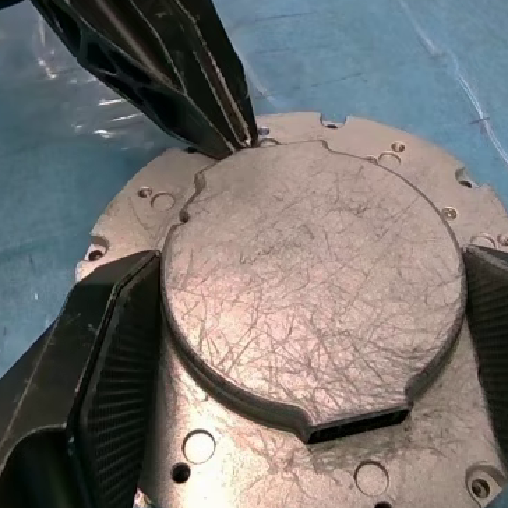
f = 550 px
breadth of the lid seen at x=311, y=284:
50 millimeters
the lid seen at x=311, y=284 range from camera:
93 millimeters
